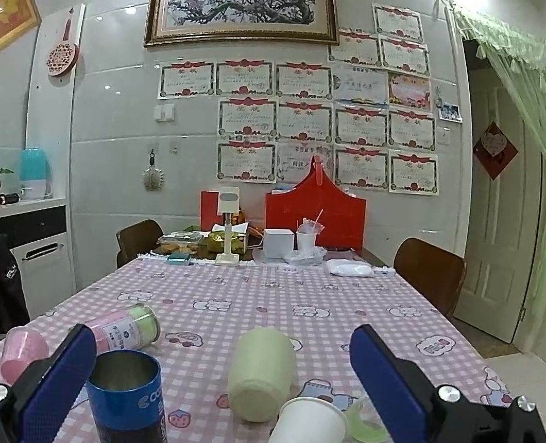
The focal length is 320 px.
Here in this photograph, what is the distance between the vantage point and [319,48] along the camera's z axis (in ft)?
4.575

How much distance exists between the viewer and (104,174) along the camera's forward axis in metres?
1.476

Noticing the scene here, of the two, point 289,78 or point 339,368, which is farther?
point 289,78

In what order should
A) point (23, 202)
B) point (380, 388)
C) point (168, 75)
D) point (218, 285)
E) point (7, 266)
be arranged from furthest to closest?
point (168, 75) > point (23, 202) > point (7, 266) > point (218, 285) > point (380, 388)

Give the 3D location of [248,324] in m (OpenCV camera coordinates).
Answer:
(-0.043, 0.192, 0.570)

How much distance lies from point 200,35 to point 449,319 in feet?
5.217

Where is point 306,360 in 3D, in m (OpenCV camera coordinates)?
(0.057, 0.212, 0.457)

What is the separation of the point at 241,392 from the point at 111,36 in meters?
1.824

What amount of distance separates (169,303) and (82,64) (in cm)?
155.0

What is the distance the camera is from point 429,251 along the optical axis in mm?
1015

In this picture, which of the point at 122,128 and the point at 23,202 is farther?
the point at 122,128

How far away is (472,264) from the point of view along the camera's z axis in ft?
7.146

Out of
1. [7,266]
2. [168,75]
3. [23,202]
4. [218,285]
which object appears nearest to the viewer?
[218,285]

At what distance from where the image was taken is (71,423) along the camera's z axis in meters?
0.248

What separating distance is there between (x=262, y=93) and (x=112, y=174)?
85.6 centimetres

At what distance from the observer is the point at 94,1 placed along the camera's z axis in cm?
134.0

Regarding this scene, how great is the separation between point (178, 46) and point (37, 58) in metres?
0.929

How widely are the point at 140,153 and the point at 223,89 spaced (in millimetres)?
515

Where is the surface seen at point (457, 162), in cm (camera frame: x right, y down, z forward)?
(98.3, -31.3, 145.7)

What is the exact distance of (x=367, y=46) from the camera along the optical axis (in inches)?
54.63

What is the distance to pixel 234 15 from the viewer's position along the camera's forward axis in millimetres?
1359

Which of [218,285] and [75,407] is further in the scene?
[218,285]

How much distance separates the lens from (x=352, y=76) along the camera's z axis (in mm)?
1410
